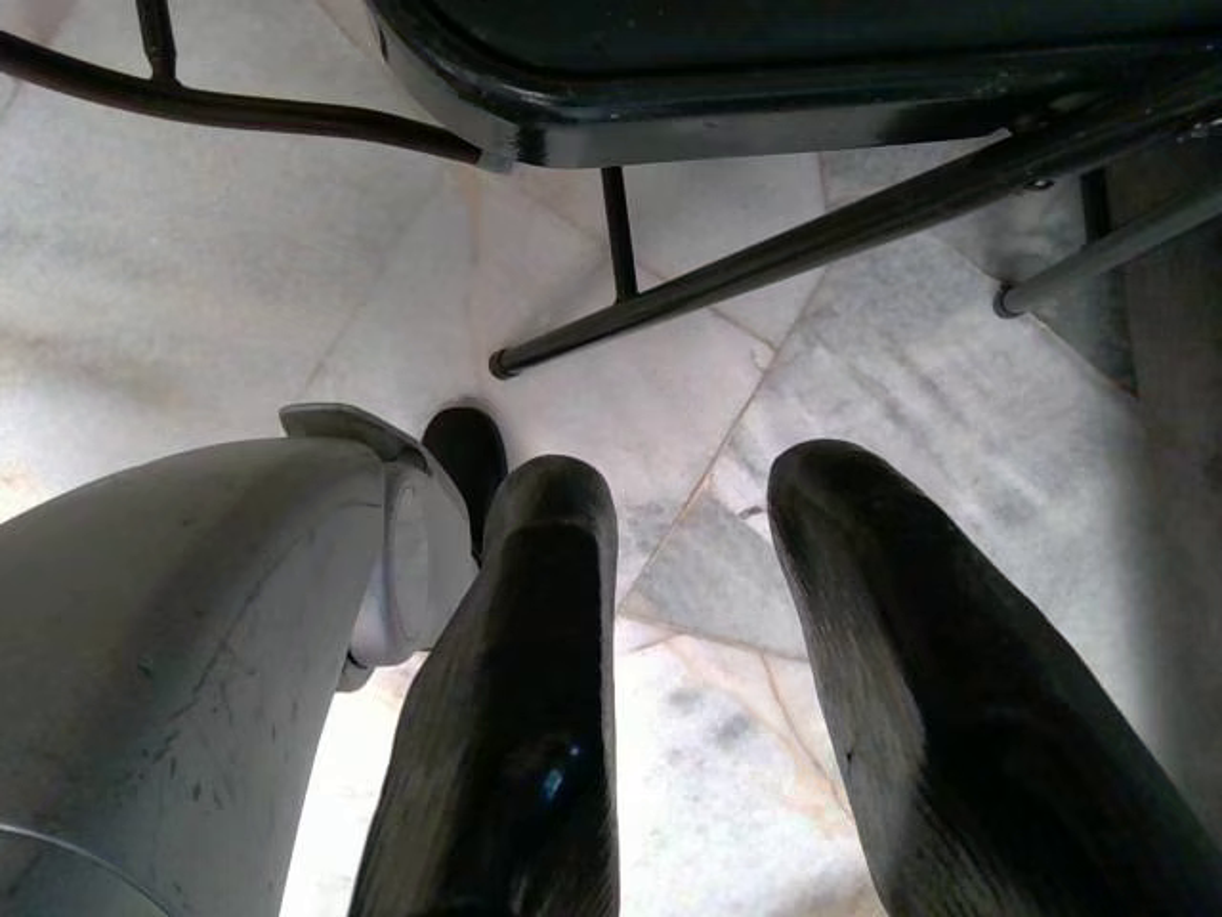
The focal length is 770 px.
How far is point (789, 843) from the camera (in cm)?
65.0
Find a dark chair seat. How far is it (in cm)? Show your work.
Location: (545, 81)
Edges: (409, 83), (1116, 83)
Size in pixels = 1116 - 409 = 707 px
Actual size ~ 20.5 cm
Depth = focal length * actual size / size in pixels = 770 * 20.5 / 707 = 22.3 cm
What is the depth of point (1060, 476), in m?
0.66
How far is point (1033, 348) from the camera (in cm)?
65.6
